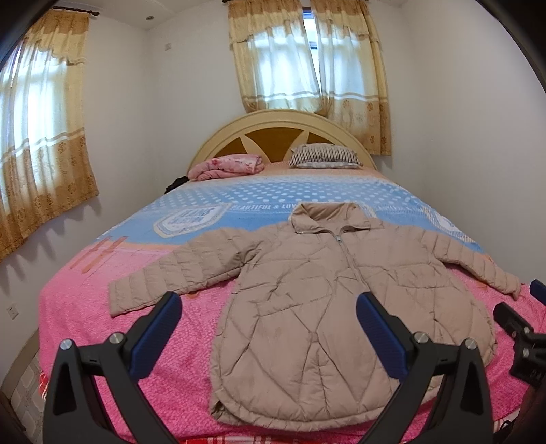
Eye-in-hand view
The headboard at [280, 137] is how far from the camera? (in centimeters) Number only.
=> 183.0
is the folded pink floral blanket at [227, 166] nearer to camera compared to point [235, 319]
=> no
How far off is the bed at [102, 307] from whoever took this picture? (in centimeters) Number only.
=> 36.2
